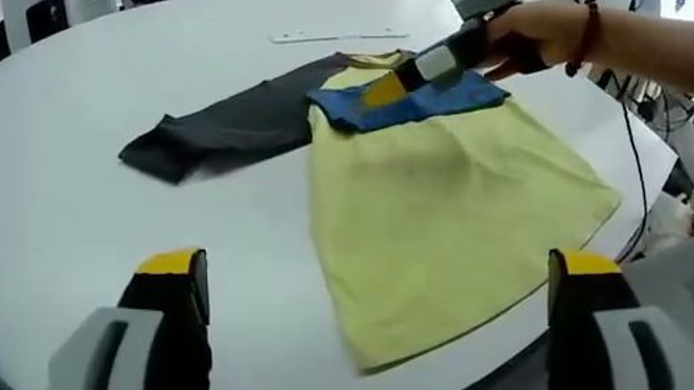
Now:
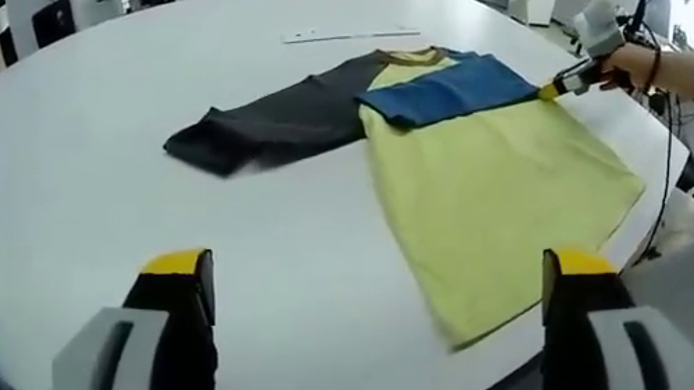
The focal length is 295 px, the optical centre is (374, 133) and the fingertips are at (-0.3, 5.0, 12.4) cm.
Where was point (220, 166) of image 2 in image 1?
[171, 173]
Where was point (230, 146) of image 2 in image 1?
[181, 153]
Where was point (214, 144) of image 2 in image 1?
[168, 151]
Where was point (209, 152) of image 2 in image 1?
[162, 159]
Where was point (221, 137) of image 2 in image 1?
[172, 144]
